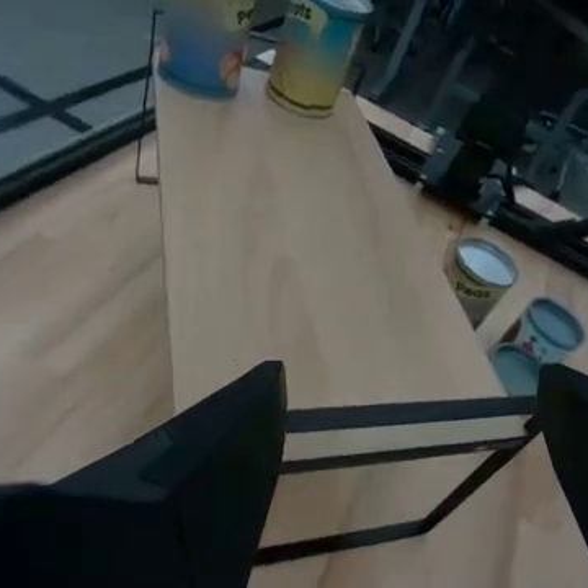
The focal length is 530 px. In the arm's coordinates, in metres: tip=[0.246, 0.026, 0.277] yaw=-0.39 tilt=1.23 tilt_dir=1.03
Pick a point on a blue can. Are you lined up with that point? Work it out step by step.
Blue can: pixel (208, 25)
Going straight down, the gripper lands: below the image
Offset right in the image ≈ -0.116 m
Offset up in the image ≈ 0.359 m
Image right, in the arm's axes = (cos(yaw), sin(yaw)) = (cos(-0.39), sin(-0.39)) = (0.925, -0.380)
Image up, in the arm's axes = (-sin(yaw), cos(yaw)) = (0.380, 0.925)
Move = offset right × image right + offset up × image up = -0.116 × (0.925, -0.380) + 0.359 × (0.380, 0.925) = (0.029, 0.376) m
Target = tip + move = (0.246, 0.026) + (0.029, 0.376) = (0.275, 0.402) m
Length of the move = √(0.029² + 0.376²) = 0.377 m
Lined up (within 0.02 m)? 0.377 ≥ 0.02, so no
